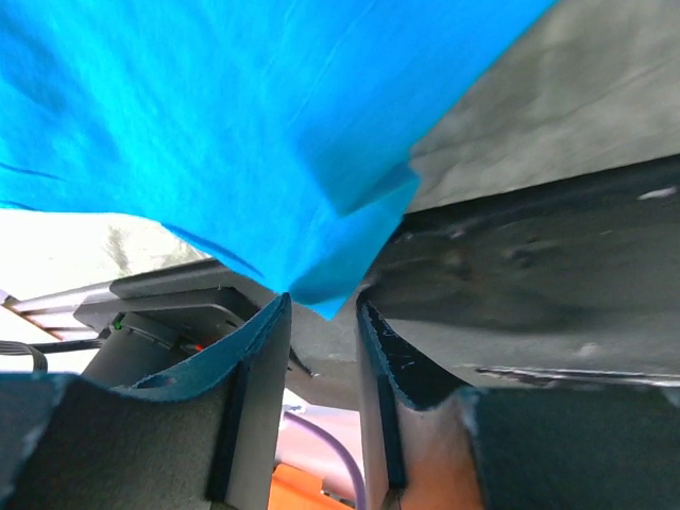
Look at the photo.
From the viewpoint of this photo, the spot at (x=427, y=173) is 9.4 cm away.
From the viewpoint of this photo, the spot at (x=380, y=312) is 14.5 cm away.
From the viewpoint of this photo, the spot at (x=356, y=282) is 13.0 cm away.
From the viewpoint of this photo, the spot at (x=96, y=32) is 9.7 cm away.
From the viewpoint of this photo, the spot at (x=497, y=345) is 13.1 cm away.
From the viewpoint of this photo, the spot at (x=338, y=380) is 21.3 cm away.
